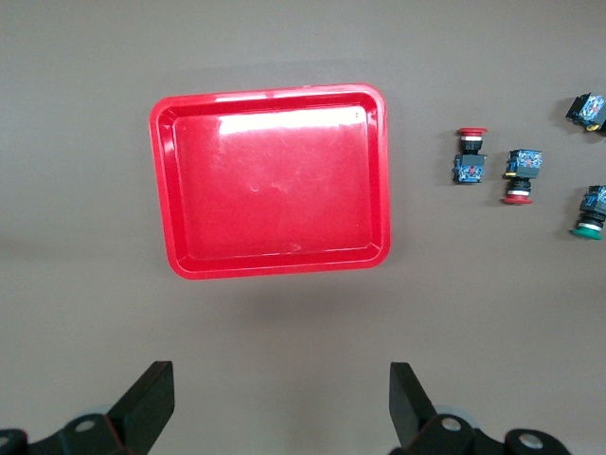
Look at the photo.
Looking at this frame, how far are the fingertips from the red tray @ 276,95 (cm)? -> 42.6
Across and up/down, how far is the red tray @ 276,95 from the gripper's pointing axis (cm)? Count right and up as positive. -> [-3.2, 22.0]
